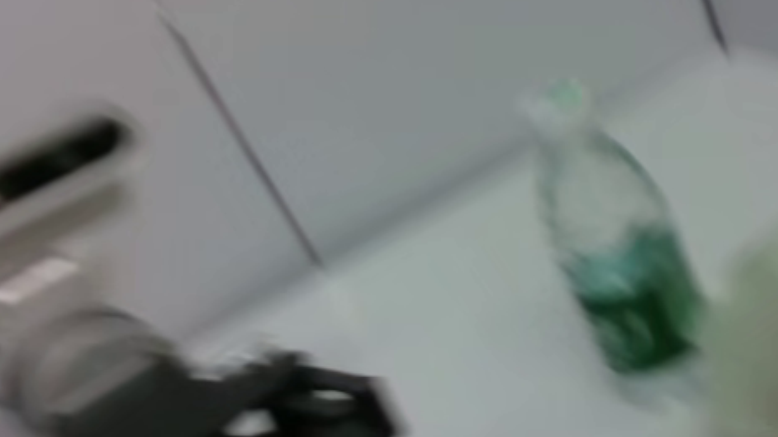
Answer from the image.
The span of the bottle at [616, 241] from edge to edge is 6.0 cm.
